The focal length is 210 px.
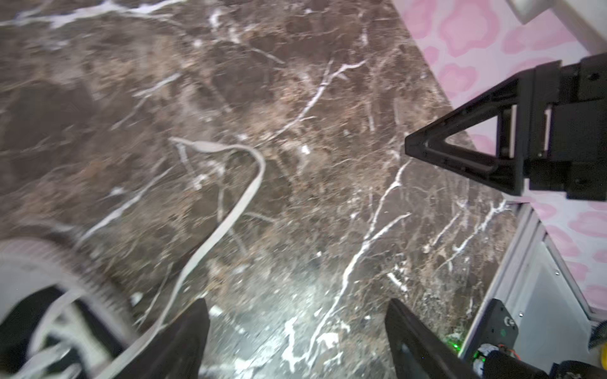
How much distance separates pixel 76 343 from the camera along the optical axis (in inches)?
5.34

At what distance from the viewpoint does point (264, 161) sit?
9.56 inches

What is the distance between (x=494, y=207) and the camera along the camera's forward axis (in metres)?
0.392

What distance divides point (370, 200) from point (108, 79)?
31.3 centimetres

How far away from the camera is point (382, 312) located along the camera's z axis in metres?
0.275

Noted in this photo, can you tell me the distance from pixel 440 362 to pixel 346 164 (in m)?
0.238

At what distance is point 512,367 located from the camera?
27.8 centimetres

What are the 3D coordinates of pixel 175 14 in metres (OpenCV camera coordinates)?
(-0.127, -0.176, 0.228)

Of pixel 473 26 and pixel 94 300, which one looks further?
pixel 473 26

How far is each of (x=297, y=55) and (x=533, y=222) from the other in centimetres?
55.8

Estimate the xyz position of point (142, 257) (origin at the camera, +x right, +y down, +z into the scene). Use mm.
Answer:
(-137, 58, 191)

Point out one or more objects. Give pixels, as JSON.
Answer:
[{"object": "shoe", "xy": [39, 262]}, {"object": "lace", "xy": [235, 214]}]

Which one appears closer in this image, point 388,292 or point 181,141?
point 181,141

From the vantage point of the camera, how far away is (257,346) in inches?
8.49

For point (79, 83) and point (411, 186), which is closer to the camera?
point (79, 83)

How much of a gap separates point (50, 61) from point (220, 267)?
0.228 metres

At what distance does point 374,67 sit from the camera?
32.4 cm

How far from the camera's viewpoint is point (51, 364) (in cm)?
12.9
